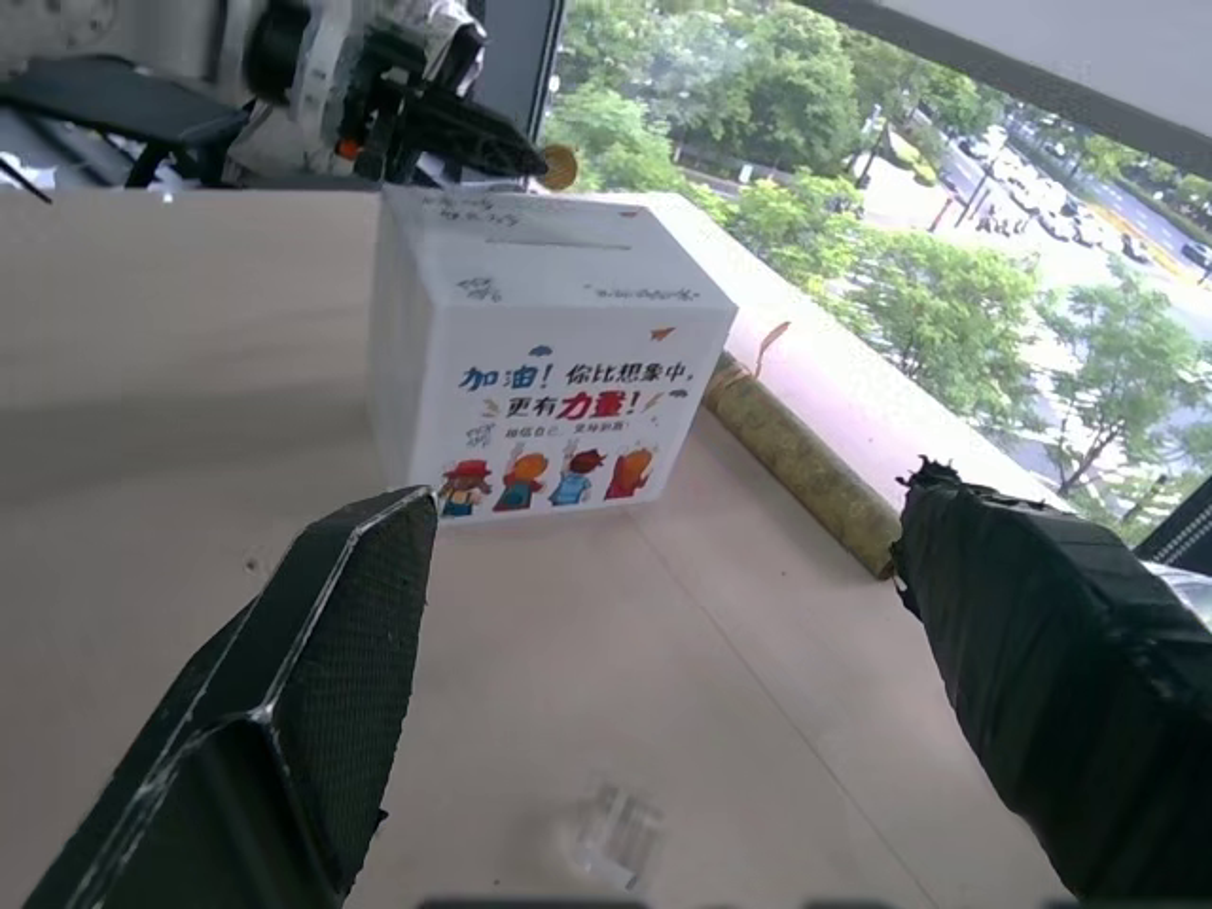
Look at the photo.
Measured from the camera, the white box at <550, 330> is 407 millimetres away.
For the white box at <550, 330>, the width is 217 millimetres.
